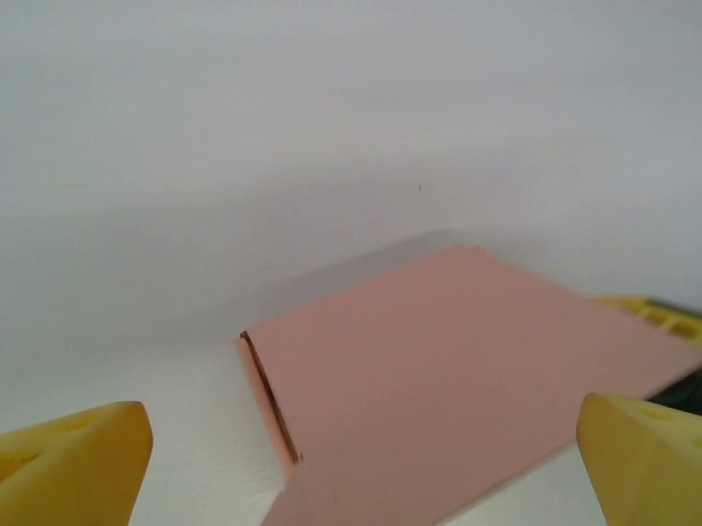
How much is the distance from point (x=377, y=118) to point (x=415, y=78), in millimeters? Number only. 58
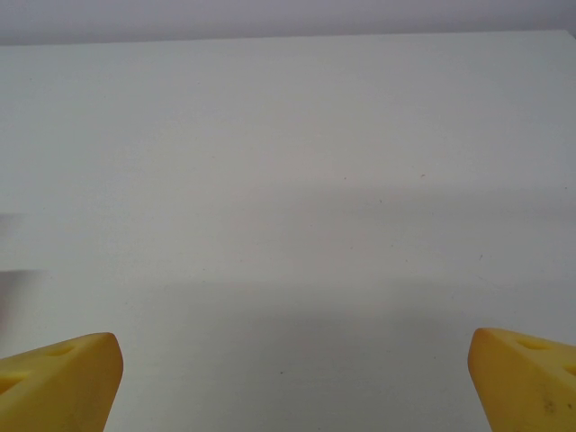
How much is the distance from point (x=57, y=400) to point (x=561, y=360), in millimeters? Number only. 104
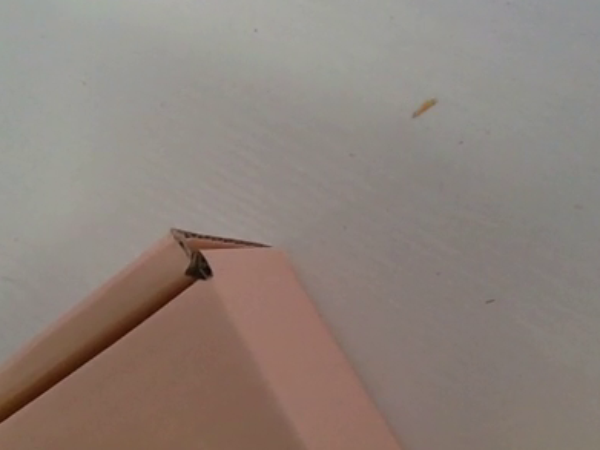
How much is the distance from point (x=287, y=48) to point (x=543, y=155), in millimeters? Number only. 50
